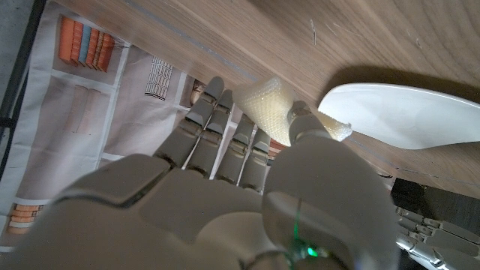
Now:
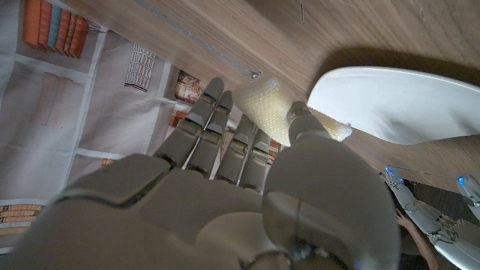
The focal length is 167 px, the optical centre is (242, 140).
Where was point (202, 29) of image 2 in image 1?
[221, 47]
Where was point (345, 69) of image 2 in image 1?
[353, 84]
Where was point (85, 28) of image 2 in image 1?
[112, 44]
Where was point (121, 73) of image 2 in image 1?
[141, 84]
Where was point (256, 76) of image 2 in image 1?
hidden
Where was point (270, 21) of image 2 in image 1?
[285, 43]
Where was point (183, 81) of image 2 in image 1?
[197, 89]
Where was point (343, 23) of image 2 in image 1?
[350, 47]
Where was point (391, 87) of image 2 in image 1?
[395, 100]
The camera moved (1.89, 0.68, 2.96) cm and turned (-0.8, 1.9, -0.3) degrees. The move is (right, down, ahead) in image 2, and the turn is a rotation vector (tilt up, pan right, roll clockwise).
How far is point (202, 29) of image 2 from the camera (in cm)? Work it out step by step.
Same point in image 1: (221, 47)
Lens distortion: small, but non-square pixels can throw off triangulation
Depth by eye ≈ 28.2 cm
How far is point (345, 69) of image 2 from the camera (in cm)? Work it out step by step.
Same point in image 1: (353, 84)
Lens distortion: small, but non-square pixels can throw off triangulation
Depth by eye ≈ 19.4 cm
